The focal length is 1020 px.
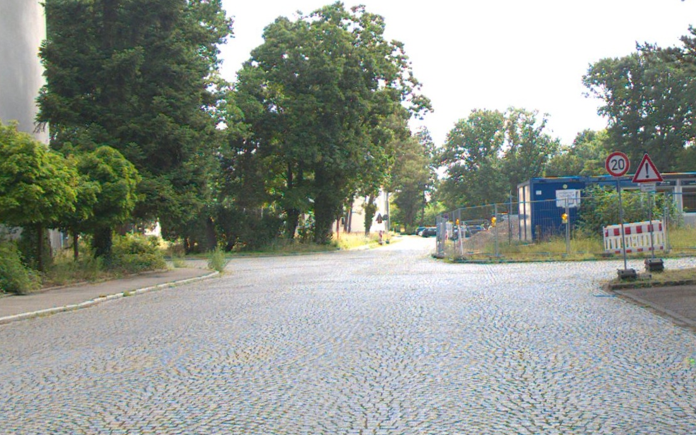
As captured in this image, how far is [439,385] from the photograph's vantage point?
9715 millimetres

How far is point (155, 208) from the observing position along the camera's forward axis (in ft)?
119

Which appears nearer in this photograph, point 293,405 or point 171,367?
point 293,405

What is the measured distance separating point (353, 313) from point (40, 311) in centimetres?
860

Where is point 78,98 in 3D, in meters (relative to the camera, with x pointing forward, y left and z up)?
(38.83, 9.88, 4.16)

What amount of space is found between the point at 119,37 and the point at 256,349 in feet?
87.9

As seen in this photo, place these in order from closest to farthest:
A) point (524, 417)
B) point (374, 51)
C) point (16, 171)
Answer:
point (524, 417), point (16, 171), point (374, 51)

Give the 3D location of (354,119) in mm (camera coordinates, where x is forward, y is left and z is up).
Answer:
(70645, -502, 6394)

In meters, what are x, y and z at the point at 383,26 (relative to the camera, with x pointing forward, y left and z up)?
(78.02, -2.73, 13.88)

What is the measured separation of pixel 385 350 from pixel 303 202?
200 ft

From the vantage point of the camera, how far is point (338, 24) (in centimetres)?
7463

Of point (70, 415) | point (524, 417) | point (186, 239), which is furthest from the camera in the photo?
point (186, 239)

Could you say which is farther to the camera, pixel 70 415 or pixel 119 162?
pixel 119 162

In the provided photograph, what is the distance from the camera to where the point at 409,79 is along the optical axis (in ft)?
257

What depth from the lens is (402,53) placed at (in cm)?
7461

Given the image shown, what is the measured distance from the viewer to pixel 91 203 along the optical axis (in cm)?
3225

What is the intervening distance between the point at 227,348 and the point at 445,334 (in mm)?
3108

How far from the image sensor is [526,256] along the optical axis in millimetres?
36980

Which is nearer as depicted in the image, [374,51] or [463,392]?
[463,392]

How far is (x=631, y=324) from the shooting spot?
50.7 ft

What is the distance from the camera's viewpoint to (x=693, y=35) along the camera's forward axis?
26.8m

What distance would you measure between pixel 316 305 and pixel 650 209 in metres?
23.4

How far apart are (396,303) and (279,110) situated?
60.3 metres
